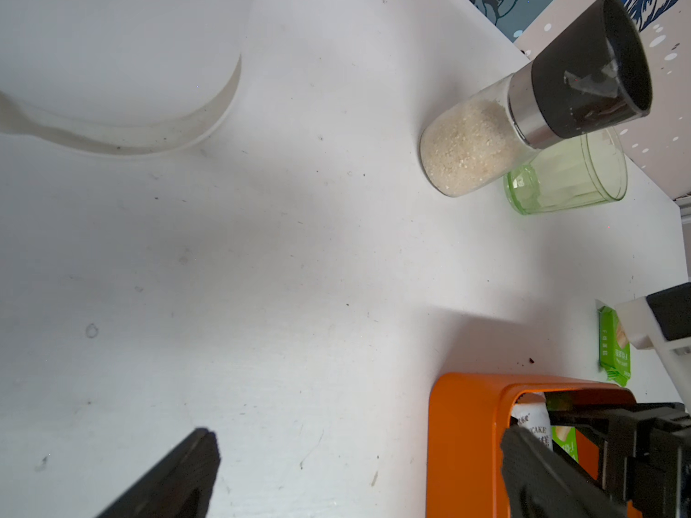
Lining up with the translucent green cup — what's the left/right and up/down move for the gripper, in mm?

Right 174 mm / up 37 mm

Tell me the gap between the fingertips and the green packet at pixel column 613, row 340. Use mm.

Approximately 392 mm

if the hand moves 400 mm straight ahead, does it still fall short of the translucent green cup
Reply YES or NO.

NO

